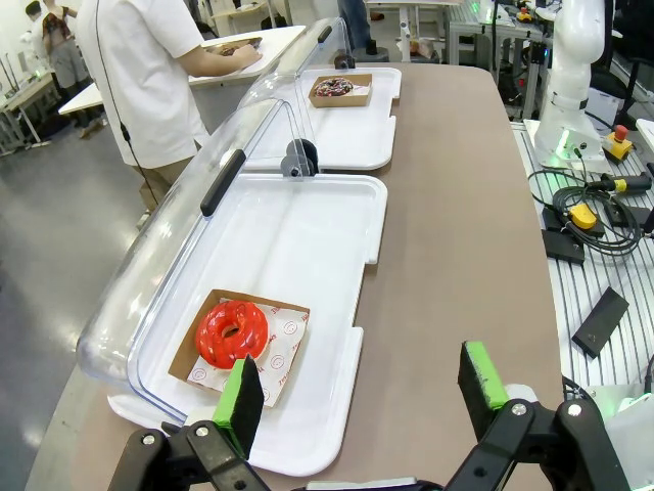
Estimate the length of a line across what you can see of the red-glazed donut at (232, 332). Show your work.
Real size: about 9.2 cm
Opposite edges: (196, 347), (266, 319)
Size in pixels = sqrt((266 - 196)^2 + (347 - 319)^2) = 75 px
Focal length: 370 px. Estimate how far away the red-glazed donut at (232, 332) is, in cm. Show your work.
Distance = focal length * real size / size in pixels = 370 * 9.2 / 75 = 45.4 cm
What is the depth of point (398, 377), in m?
0.402
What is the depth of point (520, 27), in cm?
177.6
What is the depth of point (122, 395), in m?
0.416
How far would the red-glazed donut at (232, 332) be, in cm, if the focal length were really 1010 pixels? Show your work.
Distance = focal length * real size / size in pixels = 1010 * 9.2 / 75 = 123.9 cm
